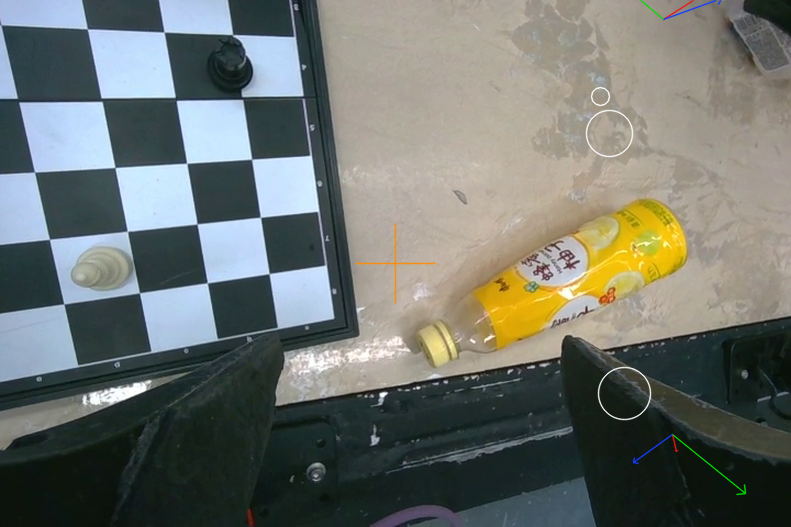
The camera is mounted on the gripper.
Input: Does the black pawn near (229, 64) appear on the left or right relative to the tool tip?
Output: left
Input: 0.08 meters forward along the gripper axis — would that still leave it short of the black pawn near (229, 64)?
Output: Yes.
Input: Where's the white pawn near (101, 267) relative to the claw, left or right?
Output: left
